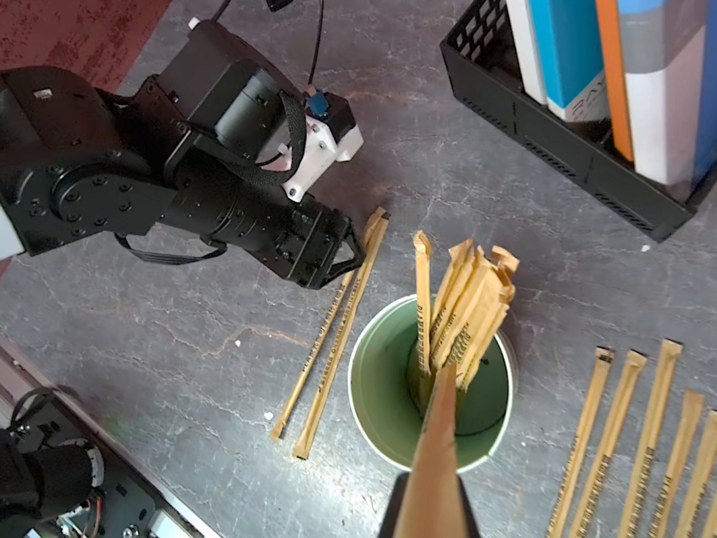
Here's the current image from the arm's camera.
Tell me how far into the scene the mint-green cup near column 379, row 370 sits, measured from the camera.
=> around 13.4 inches
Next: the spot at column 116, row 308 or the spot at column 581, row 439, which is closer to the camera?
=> the spot at column 581, row 439
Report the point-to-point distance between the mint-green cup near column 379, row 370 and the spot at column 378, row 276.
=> around 5.8 inches
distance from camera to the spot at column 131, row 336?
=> around 22.5 inches
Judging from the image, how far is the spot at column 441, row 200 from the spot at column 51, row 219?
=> around 12.5 inches
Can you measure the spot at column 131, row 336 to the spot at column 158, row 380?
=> around 2.4 inches
